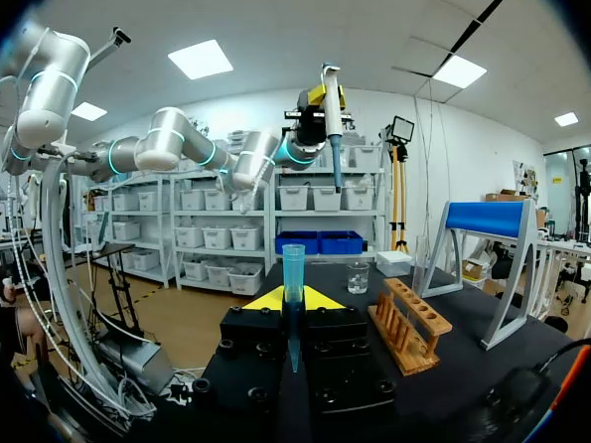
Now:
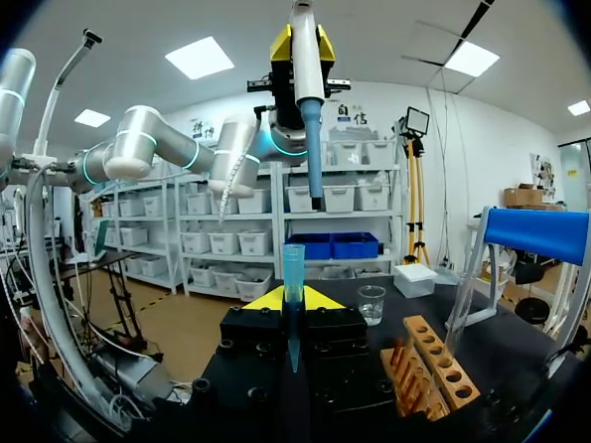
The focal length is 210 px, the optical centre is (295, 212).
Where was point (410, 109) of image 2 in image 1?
[396, 118]
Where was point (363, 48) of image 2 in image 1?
[356, 58]
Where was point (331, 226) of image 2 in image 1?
[318, 224]
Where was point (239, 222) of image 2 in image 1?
[232, 218]
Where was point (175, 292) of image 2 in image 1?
[167, 286]
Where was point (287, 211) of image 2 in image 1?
[278, 208]
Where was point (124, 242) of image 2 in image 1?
[117, 237]
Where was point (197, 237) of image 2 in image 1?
[190, 232]
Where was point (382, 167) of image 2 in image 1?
[368, 170]
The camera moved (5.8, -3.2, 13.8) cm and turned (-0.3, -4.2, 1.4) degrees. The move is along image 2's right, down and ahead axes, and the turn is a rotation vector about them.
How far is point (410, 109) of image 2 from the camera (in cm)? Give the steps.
Match in image 1: (396, 118)
Lens distortion: too large to triangulate
Depth ≈ 138.8 cm
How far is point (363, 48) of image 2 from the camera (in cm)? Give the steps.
Match in image 1: (356, 58)
Lens distortion: too large to triangulate
Depth ≈ 161.0 cm
